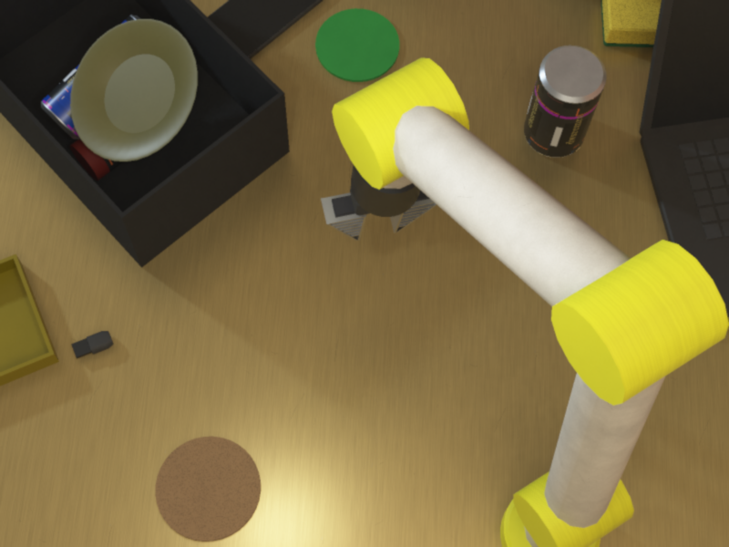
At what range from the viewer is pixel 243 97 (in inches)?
50.22

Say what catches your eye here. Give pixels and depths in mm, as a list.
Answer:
- plug (93, 344): 1191 mm
- can (564, 100): 1183 mm

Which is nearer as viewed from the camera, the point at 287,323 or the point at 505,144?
the point at 287,323

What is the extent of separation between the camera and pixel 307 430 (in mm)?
1174

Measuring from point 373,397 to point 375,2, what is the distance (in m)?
0.46

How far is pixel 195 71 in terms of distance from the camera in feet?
3.80

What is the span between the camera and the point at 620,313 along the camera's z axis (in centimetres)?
66.6

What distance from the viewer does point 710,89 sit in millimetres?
1257

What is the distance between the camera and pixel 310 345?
1207 mm

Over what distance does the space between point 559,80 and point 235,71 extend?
0.33 meters

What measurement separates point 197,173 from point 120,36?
6.46 inches

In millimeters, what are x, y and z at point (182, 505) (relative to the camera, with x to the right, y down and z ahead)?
(-171, 218, 1140)

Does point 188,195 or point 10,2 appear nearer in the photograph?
point 188,195

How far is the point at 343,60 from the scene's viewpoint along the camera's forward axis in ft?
4.36

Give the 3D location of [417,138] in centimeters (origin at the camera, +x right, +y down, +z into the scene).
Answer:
(3.6, -9.2, 82.0)

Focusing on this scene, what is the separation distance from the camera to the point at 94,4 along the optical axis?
135.3 cm

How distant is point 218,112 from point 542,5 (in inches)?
15.20

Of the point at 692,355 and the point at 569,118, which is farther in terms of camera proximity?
the point at 569,118
